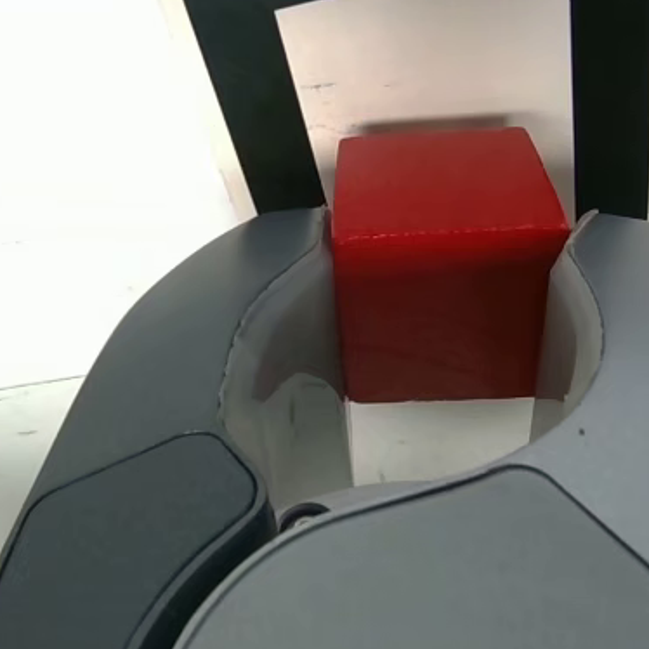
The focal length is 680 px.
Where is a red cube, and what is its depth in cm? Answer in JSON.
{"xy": [443, 266], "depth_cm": 11.2}
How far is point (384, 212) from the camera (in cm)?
11.6
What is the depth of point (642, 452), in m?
0.064
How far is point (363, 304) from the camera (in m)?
0.117
